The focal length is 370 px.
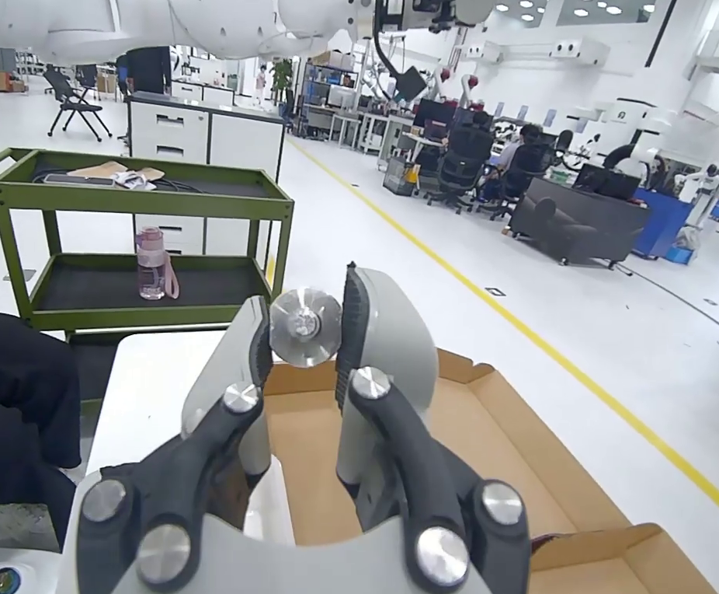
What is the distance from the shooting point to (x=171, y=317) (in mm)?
960

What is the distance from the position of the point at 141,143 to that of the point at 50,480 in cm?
142.4

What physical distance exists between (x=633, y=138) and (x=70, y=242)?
415.6 centimetres

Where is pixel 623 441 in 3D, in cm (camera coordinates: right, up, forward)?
(107.9, -59.0, 156.4)

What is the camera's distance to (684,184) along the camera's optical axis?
4.394 meters

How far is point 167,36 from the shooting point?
44.7 centimetres

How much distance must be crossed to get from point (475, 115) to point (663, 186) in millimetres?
2116

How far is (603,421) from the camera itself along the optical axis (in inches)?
64.76

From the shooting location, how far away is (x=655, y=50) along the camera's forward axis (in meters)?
4.755

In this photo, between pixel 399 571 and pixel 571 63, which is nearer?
pixel 399 571

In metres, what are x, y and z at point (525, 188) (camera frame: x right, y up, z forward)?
(1.742, 1.152, 4.060)

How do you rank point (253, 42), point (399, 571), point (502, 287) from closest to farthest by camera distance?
point (399, 571) < point (253, 42) < point (502, 287)

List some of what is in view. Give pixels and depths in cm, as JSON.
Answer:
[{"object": "green cart", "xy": [146, 231], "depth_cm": 95.7}]

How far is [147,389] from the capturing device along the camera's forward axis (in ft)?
1.799

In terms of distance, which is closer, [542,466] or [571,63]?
[542,466]

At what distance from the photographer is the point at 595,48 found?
17.278 feet

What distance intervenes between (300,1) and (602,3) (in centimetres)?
702.0

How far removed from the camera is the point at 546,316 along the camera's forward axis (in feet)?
7.878
